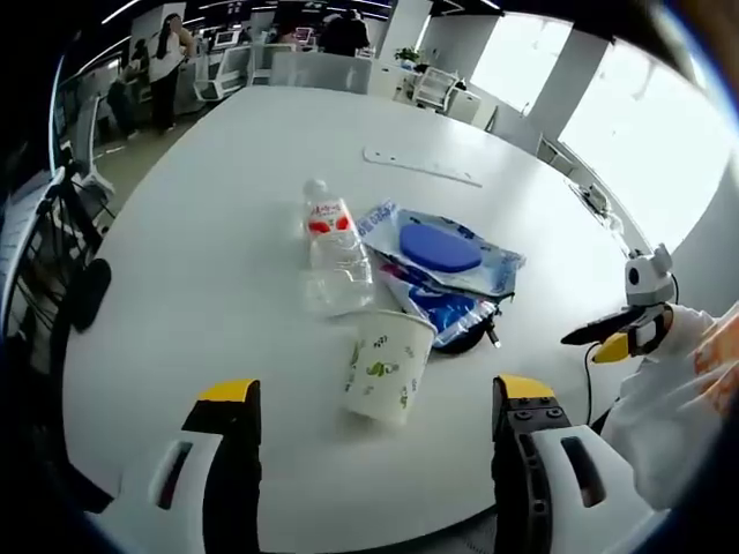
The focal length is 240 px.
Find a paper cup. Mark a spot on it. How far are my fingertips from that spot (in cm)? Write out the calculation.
Where the fingertips would meet: pixel (371, 368), depth ≈ 12.4 cm
Paper cup: pixel (394, 345), depth ≈ 17.5 cm
Ahead = object depth − fingertip depth = 17.5 − 12.4 = 5.1 cm
Right of the fingertips ≈ 1.6 cm
Down from the fingertips ≈ 0.2 cm
Distance = √(ahead² + right² + down²) = √(5.1² + 1.6² + 0.2²) = 5.3 cm
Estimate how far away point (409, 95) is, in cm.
258.7
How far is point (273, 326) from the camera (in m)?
0.221
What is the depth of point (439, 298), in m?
0.256
